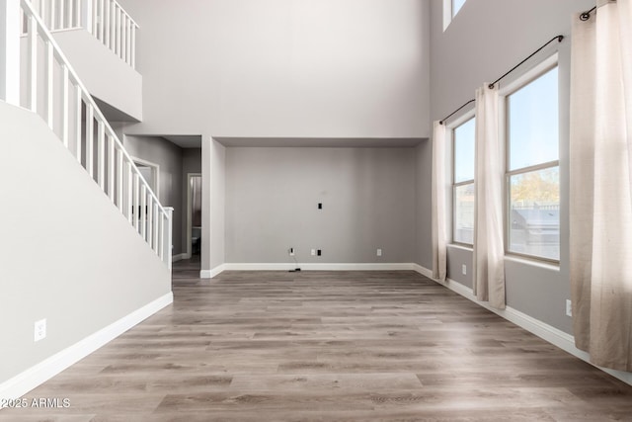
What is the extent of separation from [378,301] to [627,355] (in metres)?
2.38

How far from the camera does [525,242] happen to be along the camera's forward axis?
3373 millimetres

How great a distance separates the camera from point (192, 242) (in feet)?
27.3

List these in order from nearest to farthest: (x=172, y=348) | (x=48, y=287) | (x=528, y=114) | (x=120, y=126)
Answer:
1. (x=48, y=287)
2. (x=172, y=348)
3. (x=528, y=114)
4. (x=120, y=126)

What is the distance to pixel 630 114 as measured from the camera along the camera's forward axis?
2010mm

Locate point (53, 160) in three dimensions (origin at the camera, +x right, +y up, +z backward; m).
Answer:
(-1.74, 0.33, -2.25)

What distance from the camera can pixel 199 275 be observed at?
5875 millimetres

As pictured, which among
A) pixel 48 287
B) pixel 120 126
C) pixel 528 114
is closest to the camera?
pixel 48 287

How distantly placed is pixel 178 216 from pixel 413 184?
526 centimetres

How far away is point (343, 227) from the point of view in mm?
6539

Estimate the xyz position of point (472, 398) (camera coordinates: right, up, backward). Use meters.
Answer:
(0.91, -1.09, -1.97)

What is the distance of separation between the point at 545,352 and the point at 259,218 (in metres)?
4.92

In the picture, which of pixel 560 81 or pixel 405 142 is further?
pixel 405 142

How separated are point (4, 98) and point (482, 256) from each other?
416cm

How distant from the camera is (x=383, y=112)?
5758 millimetres

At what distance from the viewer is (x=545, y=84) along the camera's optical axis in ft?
10.2

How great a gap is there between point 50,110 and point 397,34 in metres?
5.29

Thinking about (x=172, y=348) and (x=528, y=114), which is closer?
(x=172, y=348)

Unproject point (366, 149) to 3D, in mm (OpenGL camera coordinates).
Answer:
(982, 1182, -6547)

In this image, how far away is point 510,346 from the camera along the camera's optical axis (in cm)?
273

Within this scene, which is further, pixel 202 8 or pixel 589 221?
pixel 202 8

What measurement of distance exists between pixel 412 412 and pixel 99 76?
5.19m

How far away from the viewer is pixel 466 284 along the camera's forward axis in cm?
441
